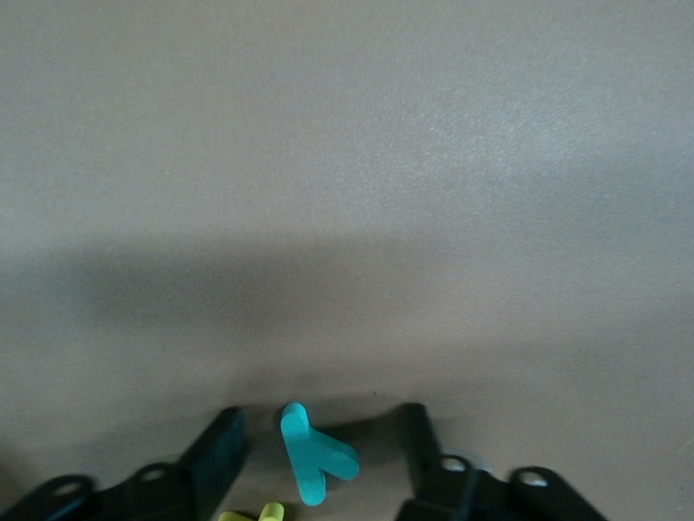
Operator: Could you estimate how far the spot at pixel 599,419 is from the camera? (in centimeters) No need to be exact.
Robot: That's 15 cm.
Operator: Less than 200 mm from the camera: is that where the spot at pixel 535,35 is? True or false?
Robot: true
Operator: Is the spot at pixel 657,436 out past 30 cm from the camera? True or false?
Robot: false
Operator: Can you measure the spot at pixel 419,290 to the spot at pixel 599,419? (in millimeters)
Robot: I get 83 mm.
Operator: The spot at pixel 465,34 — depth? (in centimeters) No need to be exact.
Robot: Looks like 13 cm.
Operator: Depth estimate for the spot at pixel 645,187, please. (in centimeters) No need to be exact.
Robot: Its depth is about 14 cm.
